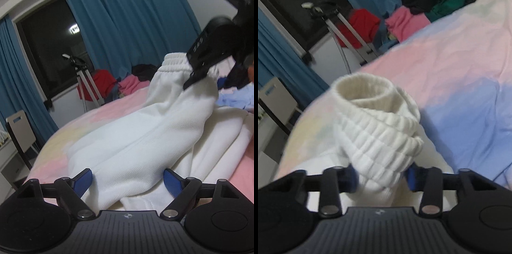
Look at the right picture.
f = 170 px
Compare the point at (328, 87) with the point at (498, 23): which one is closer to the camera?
point at (498, 23)
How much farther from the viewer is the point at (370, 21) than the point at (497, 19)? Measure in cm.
74.5
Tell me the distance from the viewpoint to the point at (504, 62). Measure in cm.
24.9
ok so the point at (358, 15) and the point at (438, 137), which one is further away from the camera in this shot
point at (358, 15)
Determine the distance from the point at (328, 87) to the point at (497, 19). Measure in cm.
163.1
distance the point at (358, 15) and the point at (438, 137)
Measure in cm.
123.6
